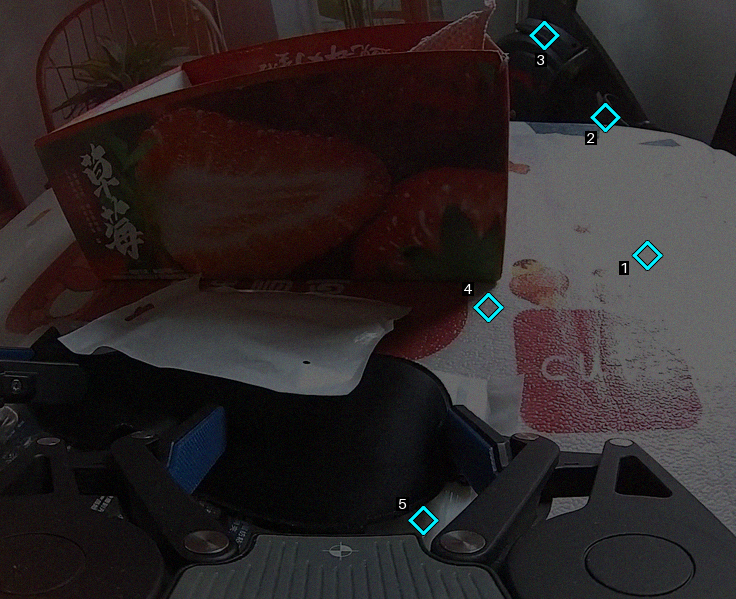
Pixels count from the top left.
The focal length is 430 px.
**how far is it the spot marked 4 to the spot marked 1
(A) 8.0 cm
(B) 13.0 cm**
B

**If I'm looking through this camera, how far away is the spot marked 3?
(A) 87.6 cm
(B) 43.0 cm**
A

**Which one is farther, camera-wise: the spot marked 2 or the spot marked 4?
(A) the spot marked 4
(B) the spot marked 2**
B

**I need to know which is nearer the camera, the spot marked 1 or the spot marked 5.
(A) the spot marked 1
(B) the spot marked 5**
B

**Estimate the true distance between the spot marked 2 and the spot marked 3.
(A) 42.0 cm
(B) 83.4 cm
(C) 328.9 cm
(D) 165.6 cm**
A

